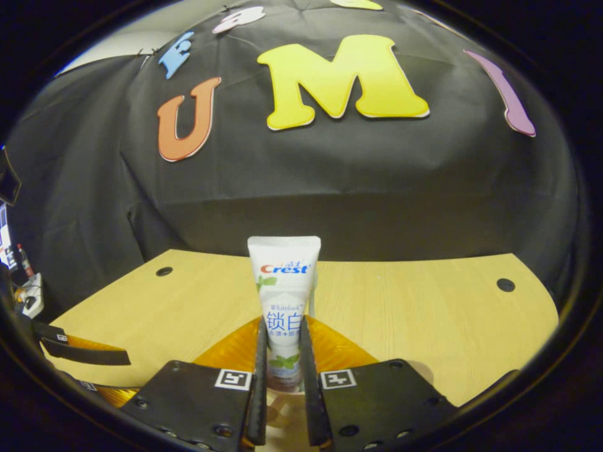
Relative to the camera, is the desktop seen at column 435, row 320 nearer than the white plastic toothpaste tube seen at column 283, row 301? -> nope
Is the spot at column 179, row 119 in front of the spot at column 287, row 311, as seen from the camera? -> nope
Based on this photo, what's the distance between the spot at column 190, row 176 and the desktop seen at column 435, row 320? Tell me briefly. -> Looks like 73.6cm.
